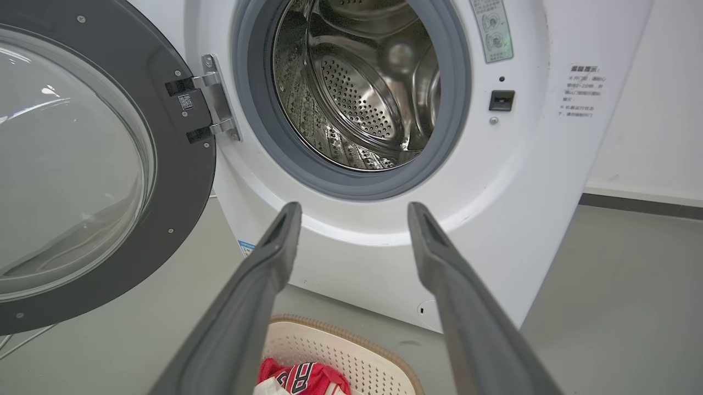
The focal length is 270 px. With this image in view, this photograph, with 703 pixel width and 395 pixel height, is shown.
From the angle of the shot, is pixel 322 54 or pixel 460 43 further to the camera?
pixel 322 54

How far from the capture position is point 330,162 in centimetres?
51.6

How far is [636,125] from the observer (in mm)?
691

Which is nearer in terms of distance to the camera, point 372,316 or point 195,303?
point 372,316

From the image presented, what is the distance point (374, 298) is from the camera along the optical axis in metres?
0.56

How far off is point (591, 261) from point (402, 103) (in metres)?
0.64

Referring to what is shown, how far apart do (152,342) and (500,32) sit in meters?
0.88

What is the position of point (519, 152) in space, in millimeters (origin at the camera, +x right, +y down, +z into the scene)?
(192, -47, 300)

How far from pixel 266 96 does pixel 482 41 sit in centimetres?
33.3

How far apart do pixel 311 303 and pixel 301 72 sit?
0.61 m

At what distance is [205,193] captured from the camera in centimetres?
47.0

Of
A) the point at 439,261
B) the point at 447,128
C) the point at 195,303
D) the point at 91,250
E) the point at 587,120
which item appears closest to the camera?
the point at 439,261

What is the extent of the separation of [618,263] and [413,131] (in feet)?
2.04

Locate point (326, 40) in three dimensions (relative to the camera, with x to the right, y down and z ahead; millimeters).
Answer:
(-58, -404, 708)

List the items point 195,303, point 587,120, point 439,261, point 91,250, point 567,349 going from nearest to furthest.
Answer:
point 439,261, point 587,120, point 91,250, point 567,349, point 195,303

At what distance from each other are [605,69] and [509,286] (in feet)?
0.99

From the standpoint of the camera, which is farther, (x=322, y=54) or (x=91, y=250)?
(x=322, y=54)

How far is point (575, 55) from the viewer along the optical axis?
0.23 m

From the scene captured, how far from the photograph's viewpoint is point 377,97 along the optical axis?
0.74 meters

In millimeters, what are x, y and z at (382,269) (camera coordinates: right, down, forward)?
(62, 137, 496)

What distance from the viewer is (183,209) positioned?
453 millimetres

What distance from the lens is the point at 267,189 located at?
1.733ft

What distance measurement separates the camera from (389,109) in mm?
740
